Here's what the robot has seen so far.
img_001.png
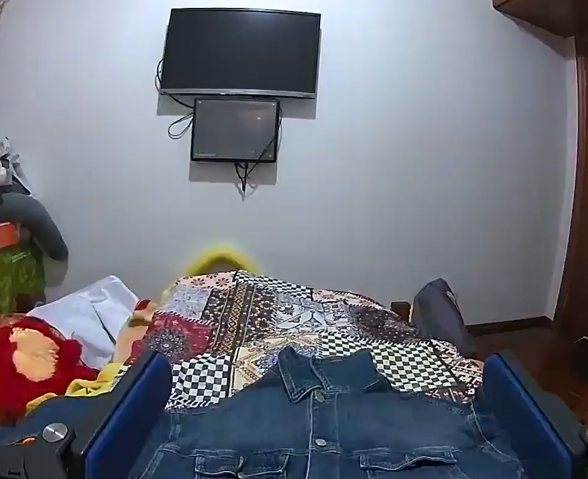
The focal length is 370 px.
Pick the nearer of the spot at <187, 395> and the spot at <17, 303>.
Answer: The spot at <187, 395>, I think.
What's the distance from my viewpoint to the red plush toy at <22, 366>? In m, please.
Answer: The camera is 0.59 metres from the red plush toy at <22, 366>.
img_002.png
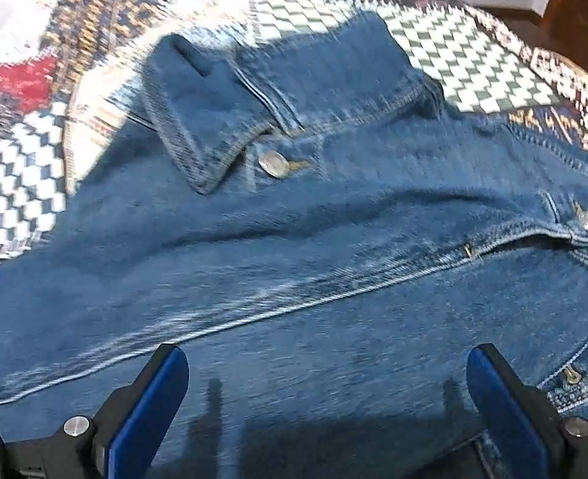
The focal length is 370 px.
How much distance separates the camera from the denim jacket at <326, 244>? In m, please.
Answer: 0.19 metres, roughly.
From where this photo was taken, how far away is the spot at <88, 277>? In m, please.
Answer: 0.19 metres from the camera.
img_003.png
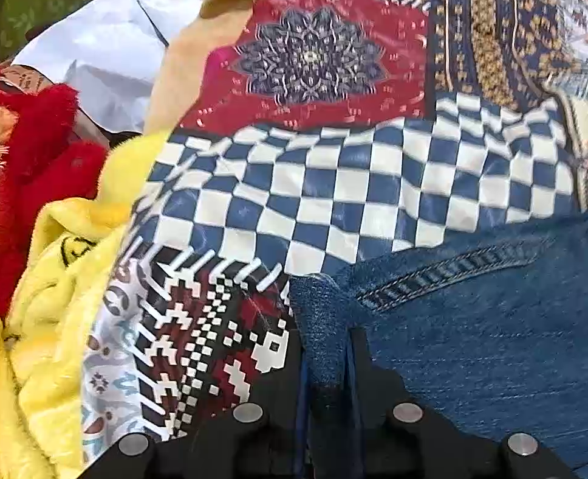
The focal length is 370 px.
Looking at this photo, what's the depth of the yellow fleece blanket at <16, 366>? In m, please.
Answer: About 0.14 metres.
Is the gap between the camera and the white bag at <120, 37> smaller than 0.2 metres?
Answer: No.
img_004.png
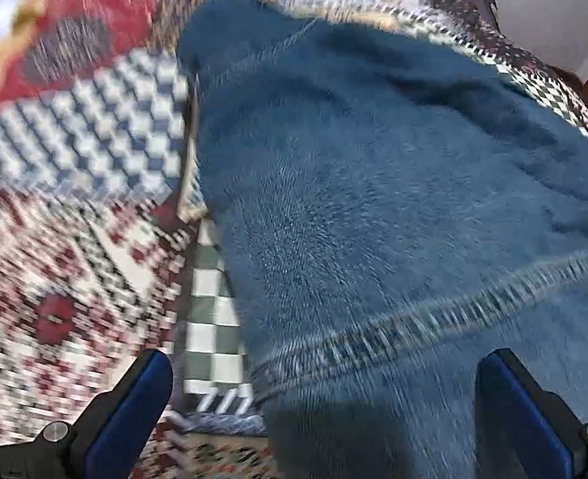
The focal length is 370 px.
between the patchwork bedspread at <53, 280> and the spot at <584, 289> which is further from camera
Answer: The patchwork bedspread at <53, 280>, by depth.
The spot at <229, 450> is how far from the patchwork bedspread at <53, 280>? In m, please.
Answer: Best guess: 0.16 metres.
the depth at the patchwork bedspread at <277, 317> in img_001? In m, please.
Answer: I'd say 0.97 metres.
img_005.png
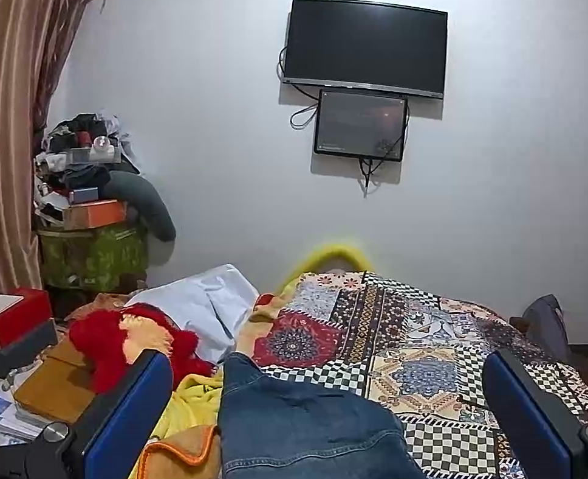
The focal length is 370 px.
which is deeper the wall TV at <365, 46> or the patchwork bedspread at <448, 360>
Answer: The wall TV is farther.
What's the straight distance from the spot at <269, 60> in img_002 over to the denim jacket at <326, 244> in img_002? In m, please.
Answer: I'd say 0.13 metres.
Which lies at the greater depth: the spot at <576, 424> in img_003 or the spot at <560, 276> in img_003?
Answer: My answer is the spot at <560, 276> in img_003.
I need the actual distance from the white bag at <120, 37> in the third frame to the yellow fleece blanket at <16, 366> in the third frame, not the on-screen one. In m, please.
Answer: ~0.47 metres
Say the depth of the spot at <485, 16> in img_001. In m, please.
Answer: 1.76 metres.
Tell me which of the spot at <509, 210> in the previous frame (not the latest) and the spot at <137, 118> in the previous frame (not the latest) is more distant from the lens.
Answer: The spot at <137, 118> in the previous frame (not the latest), I'd say.
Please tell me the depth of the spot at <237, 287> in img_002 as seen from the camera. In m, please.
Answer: 0.18 metres from the camera.
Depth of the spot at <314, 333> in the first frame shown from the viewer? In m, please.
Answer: About 0.82 metres.
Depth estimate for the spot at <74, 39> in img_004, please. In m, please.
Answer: Maybe 0.33 metres.
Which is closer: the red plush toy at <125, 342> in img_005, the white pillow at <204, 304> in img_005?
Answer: Closer: the red plush toy
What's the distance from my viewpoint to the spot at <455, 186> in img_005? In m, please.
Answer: It's roughly 1.67 metres from the lens.
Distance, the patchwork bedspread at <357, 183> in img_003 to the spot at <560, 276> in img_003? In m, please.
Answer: approx 0.10 metres
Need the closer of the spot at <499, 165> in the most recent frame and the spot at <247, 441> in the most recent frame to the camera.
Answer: the spot at <247, 441> in the most recent frame
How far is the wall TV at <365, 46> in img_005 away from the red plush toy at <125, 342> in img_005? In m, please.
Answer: 1.54 metres or so.
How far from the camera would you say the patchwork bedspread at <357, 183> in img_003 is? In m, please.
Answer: 0.17 metres from the camera.
